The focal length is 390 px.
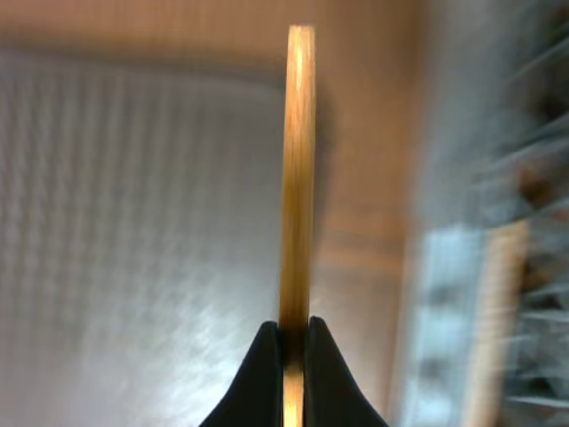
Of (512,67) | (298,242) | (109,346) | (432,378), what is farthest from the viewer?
(109,346)

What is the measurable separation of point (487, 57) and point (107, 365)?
1.130 ft

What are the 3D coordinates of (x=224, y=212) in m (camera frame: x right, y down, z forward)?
(-0.042, 0.000, 0.273)

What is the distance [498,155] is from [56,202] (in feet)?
1.02

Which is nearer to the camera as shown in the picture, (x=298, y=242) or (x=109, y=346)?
(x=298, y=242)

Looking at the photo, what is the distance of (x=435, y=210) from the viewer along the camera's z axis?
0.845ft

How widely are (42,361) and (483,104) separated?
0.37 m

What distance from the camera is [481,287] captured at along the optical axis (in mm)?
256

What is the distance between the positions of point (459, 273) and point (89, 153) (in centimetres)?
27.4

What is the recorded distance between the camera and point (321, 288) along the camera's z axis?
27.1 cm

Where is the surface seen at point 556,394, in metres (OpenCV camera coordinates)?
(0.178, 0.118, 0.250)

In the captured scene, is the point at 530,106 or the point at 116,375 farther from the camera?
the point at 116,375

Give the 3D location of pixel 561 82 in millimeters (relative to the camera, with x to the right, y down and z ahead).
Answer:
(175, -83, 240)

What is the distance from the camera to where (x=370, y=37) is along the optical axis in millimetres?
258

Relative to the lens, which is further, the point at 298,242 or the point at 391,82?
the point at 391,82

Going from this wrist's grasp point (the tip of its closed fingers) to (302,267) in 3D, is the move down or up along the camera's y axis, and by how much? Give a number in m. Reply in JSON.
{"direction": "up", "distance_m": 0.021}

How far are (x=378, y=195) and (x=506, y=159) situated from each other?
0.275 ft

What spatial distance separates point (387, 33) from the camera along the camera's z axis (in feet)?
0.84

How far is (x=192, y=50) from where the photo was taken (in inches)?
10.65

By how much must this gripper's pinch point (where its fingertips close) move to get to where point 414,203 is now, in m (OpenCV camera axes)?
(0.088, -0.041, 0.165)

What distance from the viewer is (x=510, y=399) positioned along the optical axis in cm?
25.6

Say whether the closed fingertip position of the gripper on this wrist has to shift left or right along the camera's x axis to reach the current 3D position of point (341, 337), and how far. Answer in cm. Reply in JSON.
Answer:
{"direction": "right", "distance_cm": 4.1}

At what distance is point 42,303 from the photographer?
0.29 meters

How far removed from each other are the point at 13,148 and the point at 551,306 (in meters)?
0.39

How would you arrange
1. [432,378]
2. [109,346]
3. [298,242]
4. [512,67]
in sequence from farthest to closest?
[109,346]
[432,378]
[512,67]
[298,242]

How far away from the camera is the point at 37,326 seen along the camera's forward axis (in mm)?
294

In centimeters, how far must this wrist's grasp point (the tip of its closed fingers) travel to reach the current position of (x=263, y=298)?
18.2
